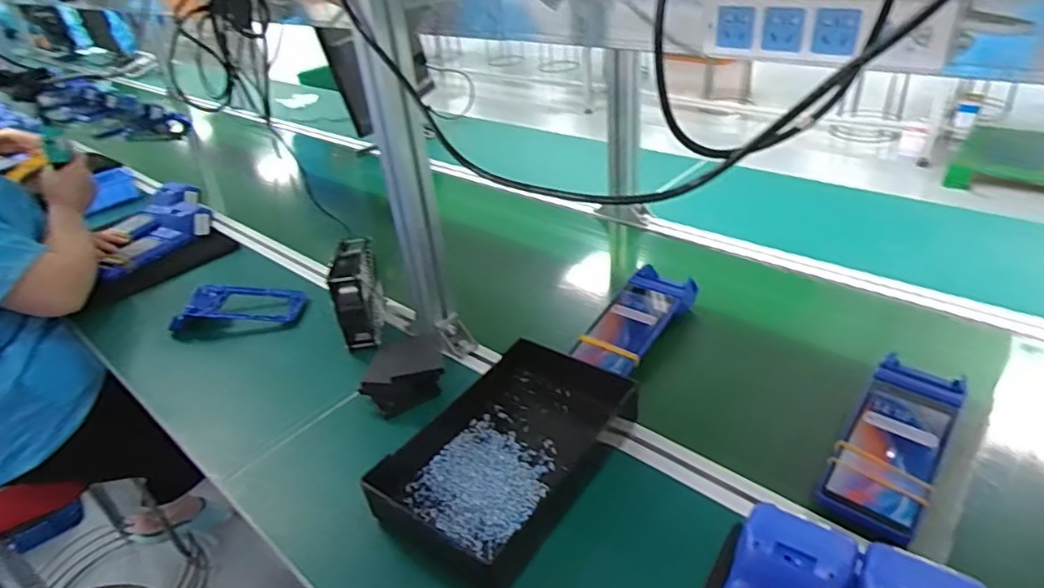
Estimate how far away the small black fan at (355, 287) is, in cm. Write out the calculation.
Endpoints: (343, 239), (369, 348)
Real span ≈ 15.4 cm
Apparent span = sqrt((369 - 343)^2 + (348 - 239)^2) = 112 px
Focal length ≈ 610 px
Distance = focal length * real span / apparent span = 610 * 15.4 / 112 = 83.9 cm
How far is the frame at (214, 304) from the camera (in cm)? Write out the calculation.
Endpoints: (181, 311), (307, 304)
Real span ≈ 19.1 cm
Apparent span = sqrt((307 - 181)^2 + (311 - 304)^2) = 126 px
Distance = focal length * real span / apparent span = 610 * 19.1 / 126 = 92.5 cm
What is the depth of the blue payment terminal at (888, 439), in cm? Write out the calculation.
Endpoints: (929, 373), (857, 529)
Real span ≈ 16.7 cm
Apparent span = sqrt((929 - 857)^2 + (529 - 373)^2) = 172 px
Distance = focal length * real span / apparent span = 610 * 16.7 / 172 = 59.2 cm
